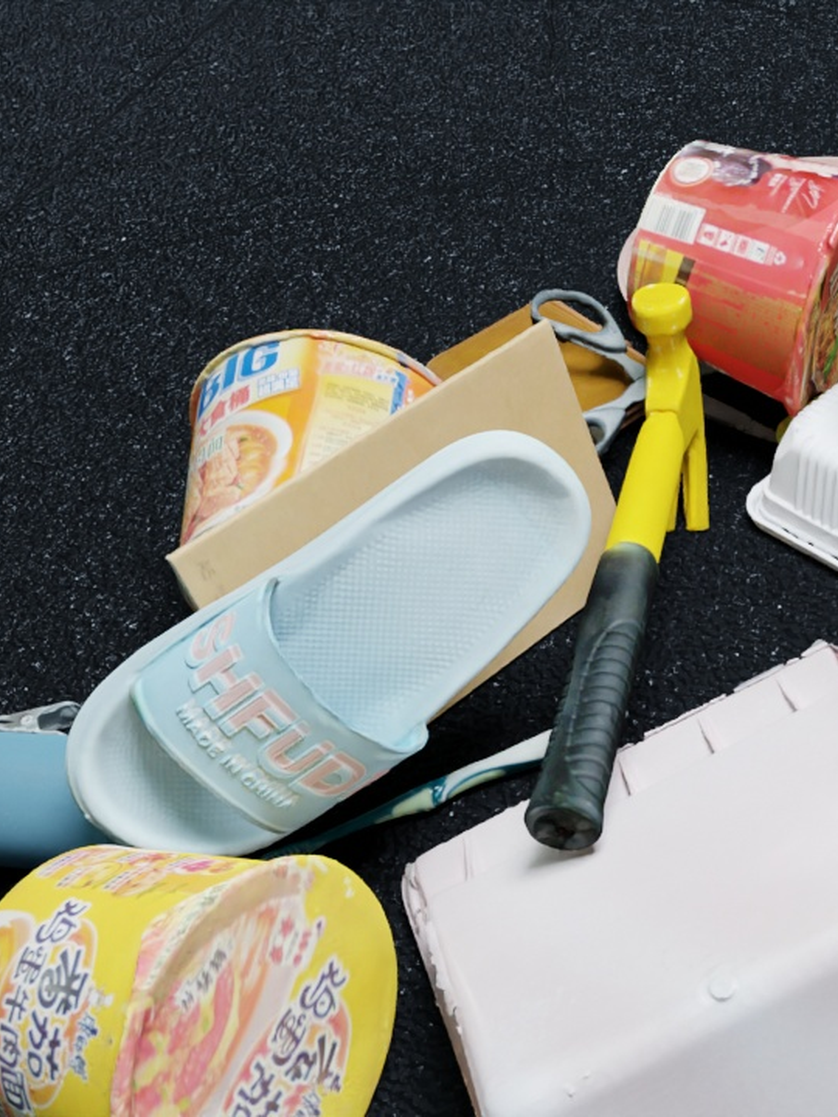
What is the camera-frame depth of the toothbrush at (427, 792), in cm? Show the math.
Opposite edges: (261, 858), (551, 734)
True span across the line of sight ≈ 14.6 cm
Span in pixels = √((551 − 261)² + (858 − 734)²) = 315 px
Focal length ≈ 1420 px
Distance = focal length × true span / span in pixels = 1420 × 14.6 / 315 = 65.8 cm
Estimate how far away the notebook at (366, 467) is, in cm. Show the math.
Opposite edges: (191, 606), (567, 365)
True span across the line of sight ≈ 21.2 cm
Span in pixels = √((567 − 191)² + (606 − 365)²) = 447 px
Distance = focal length × true span / span in pixels = 1420 × 21.2 / 447 = 67.3 cm
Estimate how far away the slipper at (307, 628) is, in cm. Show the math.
Opposite edges: (92, 826), (588, 495)
True span across the line of sight ≈ 24.7 cm
Span in pixels = √((588 − 92)² + (826 − 495)²) = 596 px
Distance = focal length × true span / span in pixels = 1420 × 24.7 / 596 = 58.8 cm
